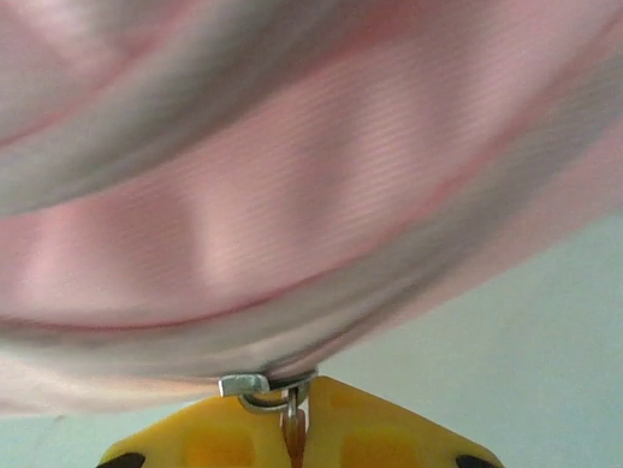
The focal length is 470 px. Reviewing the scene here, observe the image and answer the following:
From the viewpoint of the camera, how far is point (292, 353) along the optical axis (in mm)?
90

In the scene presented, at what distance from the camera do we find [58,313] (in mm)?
97

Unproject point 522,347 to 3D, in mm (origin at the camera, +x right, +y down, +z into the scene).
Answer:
(66, 35, 149)

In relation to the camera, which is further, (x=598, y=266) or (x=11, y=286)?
(x=598, y=266)

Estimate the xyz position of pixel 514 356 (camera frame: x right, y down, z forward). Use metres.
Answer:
(0.063, 0.038, 0.149)

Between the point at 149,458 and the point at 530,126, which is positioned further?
the point at 530,126

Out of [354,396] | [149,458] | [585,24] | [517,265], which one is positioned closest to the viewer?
[149,458]

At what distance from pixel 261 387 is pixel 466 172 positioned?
67 mm

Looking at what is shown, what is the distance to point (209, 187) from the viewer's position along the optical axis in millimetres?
99

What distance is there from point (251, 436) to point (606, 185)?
11.9 cm

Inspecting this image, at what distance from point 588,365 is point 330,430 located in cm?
11.7

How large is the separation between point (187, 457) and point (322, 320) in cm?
3.7

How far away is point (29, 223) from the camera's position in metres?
0.098

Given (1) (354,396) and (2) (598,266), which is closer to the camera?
(1) (354,396)

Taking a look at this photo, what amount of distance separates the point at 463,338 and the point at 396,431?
0.275 feet

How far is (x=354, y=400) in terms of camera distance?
3.16 inches

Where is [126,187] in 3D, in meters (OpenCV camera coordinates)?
(-0.040, -0.010, 0.099)

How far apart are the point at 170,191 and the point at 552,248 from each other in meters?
0.113

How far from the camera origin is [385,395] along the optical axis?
150 mm

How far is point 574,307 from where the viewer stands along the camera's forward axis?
0.148 m

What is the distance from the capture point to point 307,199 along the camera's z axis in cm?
10.0

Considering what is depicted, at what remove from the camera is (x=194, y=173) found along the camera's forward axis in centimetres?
10.0

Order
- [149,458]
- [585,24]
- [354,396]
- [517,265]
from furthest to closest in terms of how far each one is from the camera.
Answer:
[517,265] > [585,24] > [354,396] > [149,458]
